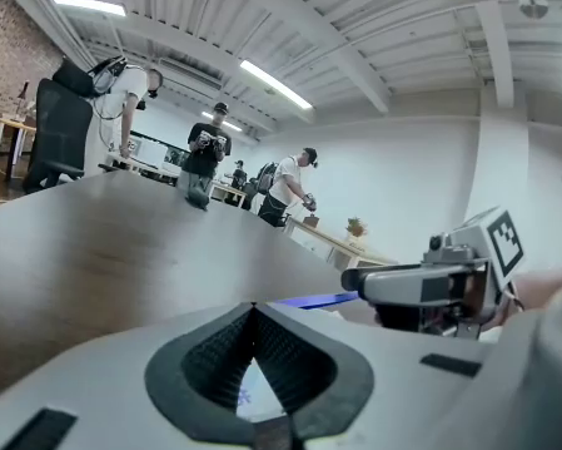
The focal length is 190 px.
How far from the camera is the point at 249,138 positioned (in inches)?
190.96

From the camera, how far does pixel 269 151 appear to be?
466.6 centimetres

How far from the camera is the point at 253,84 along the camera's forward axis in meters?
2.769

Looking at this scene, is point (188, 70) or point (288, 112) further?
point (288, 112)

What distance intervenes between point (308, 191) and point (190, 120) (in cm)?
373.0

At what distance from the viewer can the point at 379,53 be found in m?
1.649

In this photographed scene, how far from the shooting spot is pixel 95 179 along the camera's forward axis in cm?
40.7

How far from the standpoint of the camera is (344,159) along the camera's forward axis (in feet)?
9.630

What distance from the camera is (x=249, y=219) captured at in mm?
896

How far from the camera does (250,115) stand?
14.289 ft

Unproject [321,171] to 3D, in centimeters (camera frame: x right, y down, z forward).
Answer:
(72.7, -94.6, 328.6)

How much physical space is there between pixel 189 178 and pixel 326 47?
2.054 metres

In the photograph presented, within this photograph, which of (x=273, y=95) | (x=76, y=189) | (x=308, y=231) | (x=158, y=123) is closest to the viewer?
(x=76, y=189)

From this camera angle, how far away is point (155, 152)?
161.6cm

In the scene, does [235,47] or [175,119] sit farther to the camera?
[175,119]

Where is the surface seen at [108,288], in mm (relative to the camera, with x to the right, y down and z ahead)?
(-172, 70, 141)

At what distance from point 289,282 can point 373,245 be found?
7.768 feet

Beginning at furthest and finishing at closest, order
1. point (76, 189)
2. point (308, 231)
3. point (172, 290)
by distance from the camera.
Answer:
point (308, 231) → point (76, 189) → point (172, 290)

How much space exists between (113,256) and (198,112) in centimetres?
545.7

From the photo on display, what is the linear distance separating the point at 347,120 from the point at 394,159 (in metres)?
1.157

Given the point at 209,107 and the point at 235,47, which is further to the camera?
the point at 209,107

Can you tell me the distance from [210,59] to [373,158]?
2.988m

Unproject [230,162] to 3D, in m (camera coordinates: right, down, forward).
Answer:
(-1.433, -1.831, 5.164)
